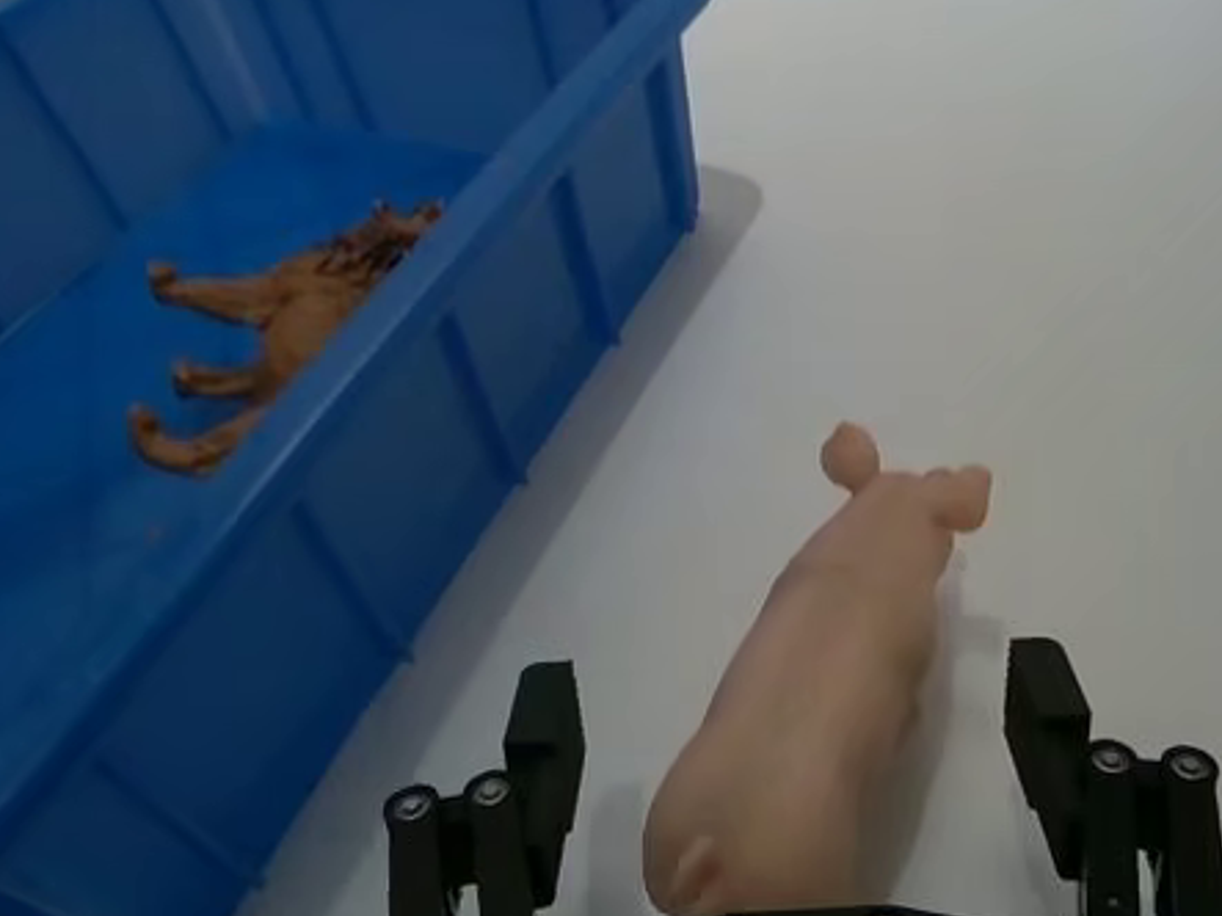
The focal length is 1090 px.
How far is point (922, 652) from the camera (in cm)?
17.3
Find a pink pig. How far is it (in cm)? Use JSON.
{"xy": [762, 804], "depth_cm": 14.7}
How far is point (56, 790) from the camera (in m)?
0.14
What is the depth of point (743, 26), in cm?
37.7
